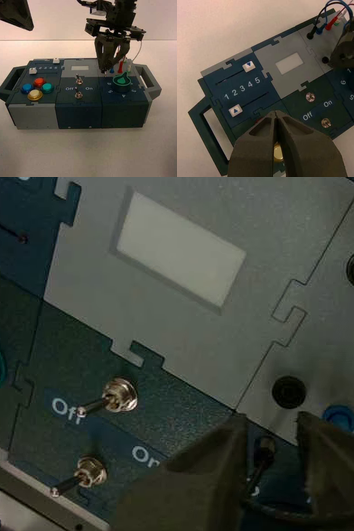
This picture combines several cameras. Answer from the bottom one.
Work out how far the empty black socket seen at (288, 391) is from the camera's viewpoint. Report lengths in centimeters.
15.0 cm
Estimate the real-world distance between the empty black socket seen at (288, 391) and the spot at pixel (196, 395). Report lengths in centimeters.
4.1 cm
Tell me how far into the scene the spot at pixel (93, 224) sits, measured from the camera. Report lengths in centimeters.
16.2 cm
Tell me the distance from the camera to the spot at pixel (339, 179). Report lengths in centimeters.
11.8 cm
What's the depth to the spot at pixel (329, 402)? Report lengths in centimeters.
14.6 cm
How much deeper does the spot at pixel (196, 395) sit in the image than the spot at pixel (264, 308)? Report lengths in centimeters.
2.6 cm
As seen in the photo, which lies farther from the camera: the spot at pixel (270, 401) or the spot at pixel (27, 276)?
the spot at pixel (27, 276)
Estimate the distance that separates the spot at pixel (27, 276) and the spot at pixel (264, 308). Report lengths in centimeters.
10.7 cm
